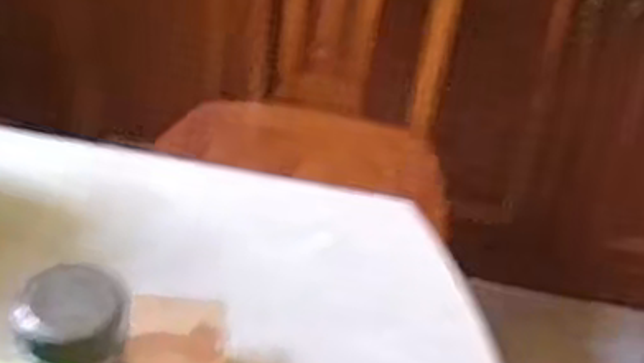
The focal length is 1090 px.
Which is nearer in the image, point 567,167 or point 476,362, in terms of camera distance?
point 476,362

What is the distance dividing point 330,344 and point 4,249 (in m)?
0.316

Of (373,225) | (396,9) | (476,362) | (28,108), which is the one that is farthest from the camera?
(28,108)

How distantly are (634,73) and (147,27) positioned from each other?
0.815 metres

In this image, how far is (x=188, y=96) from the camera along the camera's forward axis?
72.86 inches

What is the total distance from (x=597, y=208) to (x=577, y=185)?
5.9 centimetres

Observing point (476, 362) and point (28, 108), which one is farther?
point (28, 108)

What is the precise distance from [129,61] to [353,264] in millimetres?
984

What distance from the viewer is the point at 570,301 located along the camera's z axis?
2010mm

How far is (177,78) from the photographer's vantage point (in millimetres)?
1849

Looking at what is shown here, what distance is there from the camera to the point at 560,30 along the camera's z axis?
1.809 metres

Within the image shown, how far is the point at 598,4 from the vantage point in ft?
5.864

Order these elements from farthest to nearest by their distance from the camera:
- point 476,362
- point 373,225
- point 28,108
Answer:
1. point 28,108
2. point 373,225
3. point 476,362

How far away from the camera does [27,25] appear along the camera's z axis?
184.9cm

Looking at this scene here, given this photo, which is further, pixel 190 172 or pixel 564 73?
pixel 564 73

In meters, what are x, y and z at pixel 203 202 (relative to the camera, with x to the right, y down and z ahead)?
(-0.112, 0.019, 1.028)

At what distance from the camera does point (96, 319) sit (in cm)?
62.3

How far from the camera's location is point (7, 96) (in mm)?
1879

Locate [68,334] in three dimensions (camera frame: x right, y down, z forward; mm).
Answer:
(-145, 87, 620)

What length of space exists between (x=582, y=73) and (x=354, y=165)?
42.2 centimetres

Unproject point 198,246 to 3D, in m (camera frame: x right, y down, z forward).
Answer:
(-0.115, 0.061, 1.015)

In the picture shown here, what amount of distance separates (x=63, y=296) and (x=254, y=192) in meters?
0.425

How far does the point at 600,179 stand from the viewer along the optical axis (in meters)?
1.928
